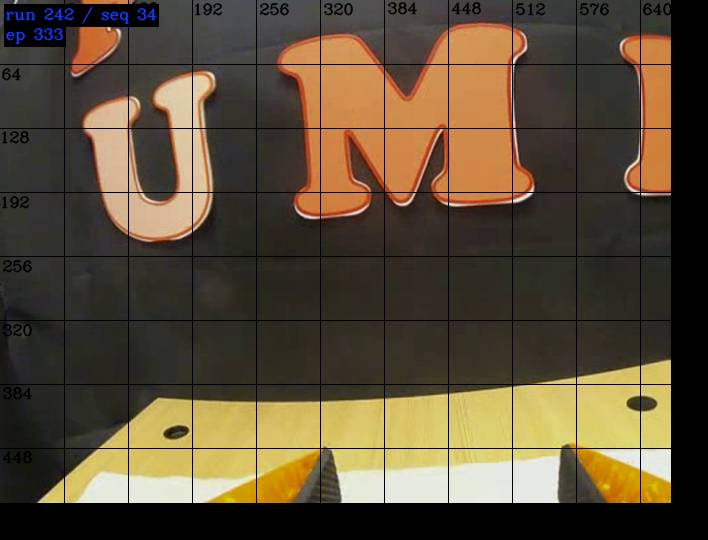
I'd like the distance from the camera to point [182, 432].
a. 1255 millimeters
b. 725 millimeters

b. 725 millimeters

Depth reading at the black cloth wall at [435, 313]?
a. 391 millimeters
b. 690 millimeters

b. 690 millimeters

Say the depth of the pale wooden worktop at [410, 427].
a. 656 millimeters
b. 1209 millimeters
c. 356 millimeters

a. 656 millimeters

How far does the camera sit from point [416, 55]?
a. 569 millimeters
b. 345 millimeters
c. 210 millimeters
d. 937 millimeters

a. 569 millimeters

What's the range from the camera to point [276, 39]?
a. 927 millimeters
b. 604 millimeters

b. 604 millimeters

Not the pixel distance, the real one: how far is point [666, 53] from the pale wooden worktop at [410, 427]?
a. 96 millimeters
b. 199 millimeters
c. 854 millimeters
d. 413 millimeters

c. 854 millimeters

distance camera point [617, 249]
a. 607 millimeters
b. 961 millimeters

a. 607 millimeters

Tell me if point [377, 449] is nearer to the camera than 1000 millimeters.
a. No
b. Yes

b. Yes

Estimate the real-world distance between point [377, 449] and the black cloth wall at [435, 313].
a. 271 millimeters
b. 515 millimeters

a. 271 millimeters

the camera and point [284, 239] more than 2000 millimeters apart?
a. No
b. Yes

a. No

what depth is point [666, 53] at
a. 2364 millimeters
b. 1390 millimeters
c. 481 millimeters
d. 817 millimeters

c. 481 millimeters

